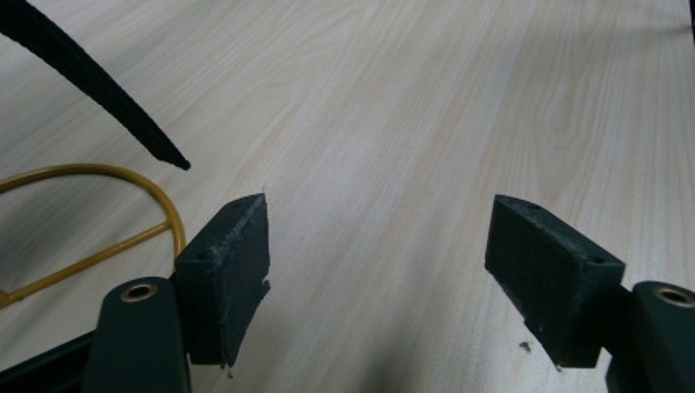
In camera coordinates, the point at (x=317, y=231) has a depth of 17.4 cm.
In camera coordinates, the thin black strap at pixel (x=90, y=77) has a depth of 8.7 cm.
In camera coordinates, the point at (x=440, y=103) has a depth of 22.3 cm.
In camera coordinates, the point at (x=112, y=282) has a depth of 16.3 cm.
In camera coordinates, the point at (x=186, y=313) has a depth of 7.0 cm.
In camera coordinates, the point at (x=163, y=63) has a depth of 26.8 cm.
